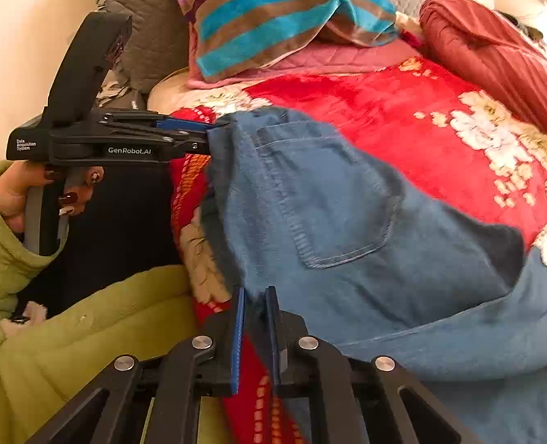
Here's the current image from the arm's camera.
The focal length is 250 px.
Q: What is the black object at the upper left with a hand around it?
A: A hand-held gripper
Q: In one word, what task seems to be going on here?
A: Folding
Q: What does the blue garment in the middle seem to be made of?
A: It seems to be made of denim.
Q: Please tell me the depth of the surface at (361, 328) as seen from the camera. Measure in cm.
A: 12.5 cm.
Q: Estimate the distance from the camera to the pants at (338, 225). Measure in cm.
A: 16.1 cm.
Q: How much larger is the depth of the surface at (284, 31) than that of the surface at (461, 201) in cm?
A: 20.4 cm.
